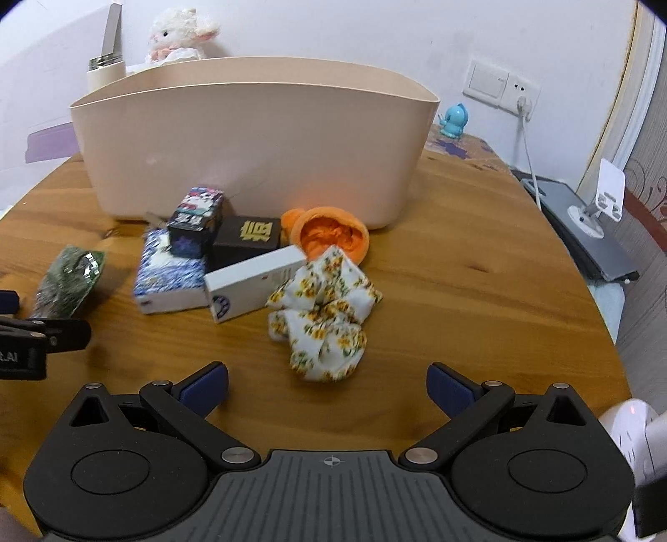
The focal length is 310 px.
The surface at (x=397, y=322) to the surface at (x=347, y=40), how far? [millimeters] Leave out the unit.
574
Estimate the distance between the camera and the surface at (x=347, y=40). [millimeters] Leave out the unit.
458
distance from camera to the surface at (x=397, y=322)? [millimeters] Leave out the unit.
197
how much further is the surface at (x=380, y=271) than the surface at (x=447, y=490) from the cam
[millimeters] Leave out the unit.
181
does the surface at (x=457, y=306) sit further than 430 mm away from the lens
No
Which has the larger distance to the camera, the surface at (x=85, y=181) or the surface at (x=312, y=423)?
surface at (x=85, y=181)
distance the surface at (x=85, y=181) and the surface at (x=380, y=271)
[millimeters] Leave out the unit.
377
